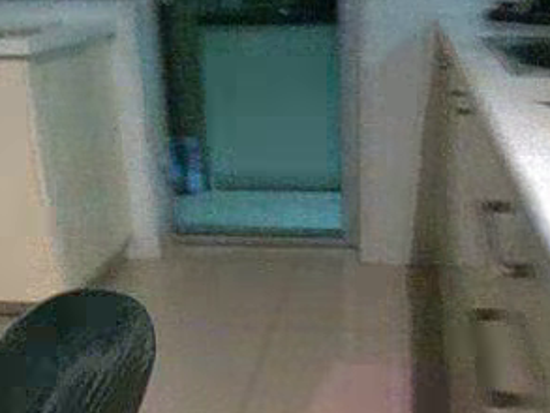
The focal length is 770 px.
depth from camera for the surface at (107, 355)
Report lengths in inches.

Roughly 3.4 in

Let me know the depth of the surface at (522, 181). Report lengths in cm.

Roughly 60.3 cm

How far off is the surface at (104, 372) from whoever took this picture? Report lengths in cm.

Roughly 8.5 cm

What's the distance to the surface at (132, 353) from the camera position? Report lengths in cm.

Roughly 9.5 cm

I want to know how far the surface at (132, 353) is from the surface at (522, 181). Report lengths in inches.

Roughly 21.8 in

